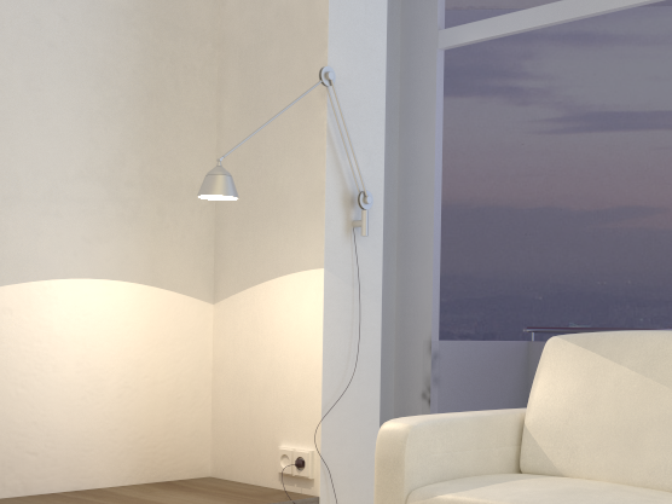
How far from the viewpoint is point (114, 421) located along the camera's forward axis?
4.43 metres

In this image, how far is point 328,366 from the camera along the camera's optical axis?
4.34 metres

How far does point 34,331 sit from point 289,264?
3.53 feet

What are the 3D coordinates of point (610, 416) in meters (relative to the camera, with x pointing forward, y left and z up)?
(3.39, -0.87, -0.52)

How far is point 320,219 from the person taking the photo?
4.37 m

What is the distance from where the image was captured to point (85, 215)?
437cm

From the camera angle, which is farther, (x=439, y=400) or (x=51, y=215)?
(x=439, y=400)

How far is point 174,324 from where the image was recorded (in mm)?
4670

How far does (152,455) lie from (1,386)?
2.57ft

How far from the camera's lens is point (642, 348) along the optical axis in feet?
11.3

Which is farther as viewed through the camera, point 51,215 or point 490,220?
point 490,220

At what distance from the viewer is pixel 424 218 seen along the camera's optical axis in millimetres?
7355

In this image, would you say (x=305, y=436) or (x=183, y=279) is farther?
(x=183, y=279)

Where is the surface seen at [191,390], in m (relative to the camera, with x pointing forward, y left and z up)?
(4.72, 0.64, -0.62)

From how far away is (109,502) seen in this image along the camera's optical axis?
13.2 ft

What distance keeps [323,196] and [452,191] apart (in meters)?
6.45

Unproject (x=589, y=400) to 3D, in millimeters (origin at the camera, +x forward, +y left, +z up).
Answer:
(3469, -817, -481)

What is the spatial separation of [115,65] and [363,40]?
1.04 meters

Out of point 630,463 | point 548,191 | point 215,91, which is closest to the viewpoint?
point 630,463

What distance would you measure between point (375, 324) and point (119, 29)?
164cm

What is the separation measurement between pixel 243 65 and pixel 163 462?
177cm

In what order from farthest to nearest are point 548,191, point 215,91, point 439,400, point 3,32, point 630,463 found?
point 548,191
point 439,400
point 215,91
point 3,32
point 630,463

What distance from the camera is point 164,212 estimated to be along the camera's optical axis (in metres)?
4.66
